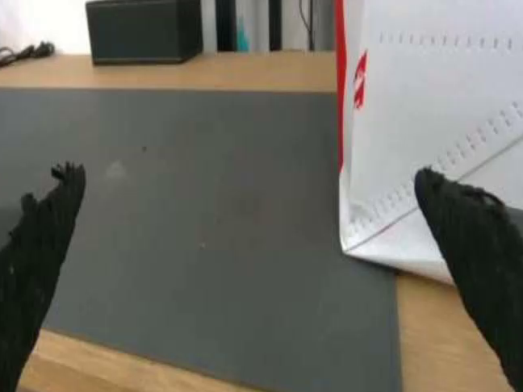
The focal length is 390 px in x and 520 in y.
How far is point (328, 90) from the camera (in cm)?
55.7
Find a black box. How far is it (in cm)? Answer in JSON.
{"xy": [154, 28], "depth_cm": 74.4}
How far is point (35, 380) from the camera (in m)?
0.211
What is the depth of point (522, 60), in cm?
16.7
